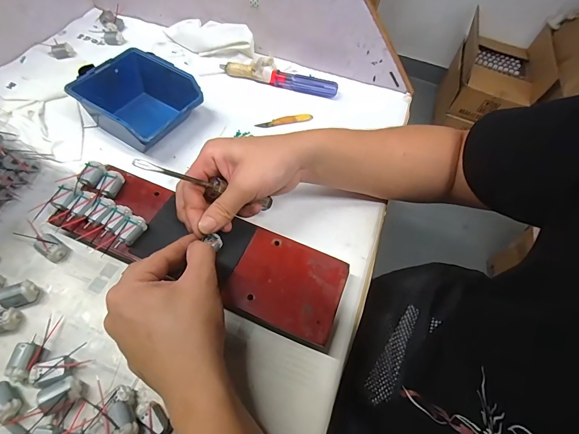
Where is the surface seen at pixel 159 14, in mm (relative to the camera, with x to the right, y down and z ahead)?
(-224, -347, 536)

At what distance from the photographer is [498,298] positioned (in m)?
0.370

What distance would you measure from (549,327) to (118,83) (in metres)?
0.571

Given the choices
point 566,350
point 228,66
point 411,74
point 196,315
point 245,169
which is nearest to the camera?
point 196,315

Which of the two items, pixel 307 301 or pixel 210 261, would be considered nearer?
pixel 210 261

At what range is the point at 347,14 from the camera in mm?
443

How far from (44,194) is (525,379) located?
1.813 feet

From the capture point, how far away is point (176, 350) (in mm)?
203

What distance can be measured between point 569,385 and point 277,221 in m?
0.331

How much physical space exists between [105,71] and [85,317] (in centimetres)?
29.4

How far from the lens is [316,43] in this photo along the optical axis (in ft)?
1.611

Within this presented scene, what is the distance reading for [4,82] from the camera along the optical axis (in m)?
0.439

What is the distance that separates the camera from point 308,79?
47.4 cm

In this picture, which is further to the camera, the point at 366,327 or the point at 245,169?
the point at 366,327

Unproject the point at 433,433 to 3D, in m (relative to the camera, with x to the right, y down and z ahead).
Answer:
(0.144, 0.218, 0.338)

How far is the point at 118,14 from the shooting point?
0.552 m

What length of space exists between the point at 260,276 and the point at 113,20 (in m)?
0.525

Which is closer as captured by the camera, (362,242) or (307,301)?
(307,301)

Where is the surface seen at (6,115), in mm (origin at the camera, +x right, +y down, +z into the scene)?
(-364, -130, 396)

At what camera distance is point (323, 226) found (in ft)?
1.223

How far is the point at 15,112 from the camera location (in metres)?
0.402

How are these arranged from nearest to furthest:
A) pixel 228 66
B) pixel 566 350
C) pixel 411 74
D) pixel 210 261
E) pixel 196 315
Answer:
pixel 196 315, pixel 210 261, pixel 566 350, pixel 228 66, pixel 411 74

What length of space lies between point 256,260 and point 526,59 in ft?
5.820
